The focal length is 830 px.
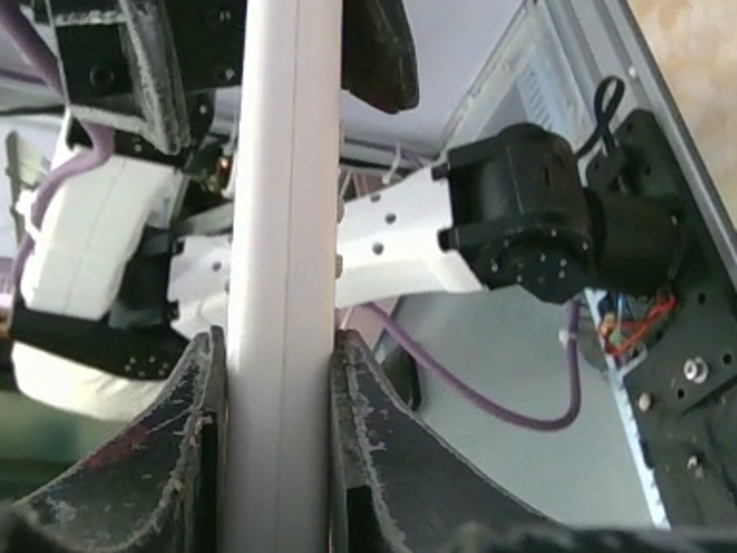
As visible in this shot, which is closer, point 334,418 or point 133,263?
point 334,418

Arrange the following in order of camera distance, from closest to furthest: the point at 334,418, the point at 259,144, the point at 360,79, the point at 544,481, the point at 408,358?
the point at 334,418 < the point at 259,144 < the point at 360,79 < the point at 544,481 < the point at 408,358

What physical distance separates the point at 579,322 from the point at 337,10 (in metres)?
0.505

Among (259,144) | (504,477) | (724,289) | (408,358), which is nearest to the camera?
(259,144)

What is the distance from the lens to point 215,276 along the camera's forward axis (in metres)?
0.514

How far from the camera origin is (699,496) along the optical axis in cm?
47.9

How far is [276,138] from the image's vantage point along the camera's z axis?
13.0 cm

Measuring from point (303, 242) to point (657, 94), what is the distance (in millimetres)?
492

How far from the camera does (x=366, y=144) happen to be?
0.868 metres

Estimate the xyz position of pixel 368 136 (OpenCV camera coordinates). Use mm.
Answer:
(-2, -147, 864)

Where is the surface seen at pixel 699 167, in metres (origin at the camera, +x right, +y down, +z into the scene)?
(0.202, -0.068, 0.519)

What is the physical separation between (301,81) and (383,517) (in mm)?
82

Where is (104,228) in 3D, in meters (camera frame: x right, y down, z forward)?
(-0.142, -0.026, 0.435)

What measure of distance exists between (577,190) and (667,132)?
0.120 m

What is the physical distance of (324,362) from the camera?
0.388 ft

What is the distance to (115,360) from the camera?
1.713 ft

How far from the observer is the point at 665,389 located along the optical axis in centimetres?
51.4

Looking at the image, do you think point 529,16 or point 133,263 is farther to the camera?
point 529,16

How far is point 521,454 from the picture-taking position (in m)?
0.659

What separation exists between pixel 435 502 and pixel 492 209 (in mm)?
394

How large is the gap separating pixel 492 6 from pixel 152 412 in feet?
2.326

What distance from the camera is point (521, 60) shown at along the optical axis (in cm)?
73.7
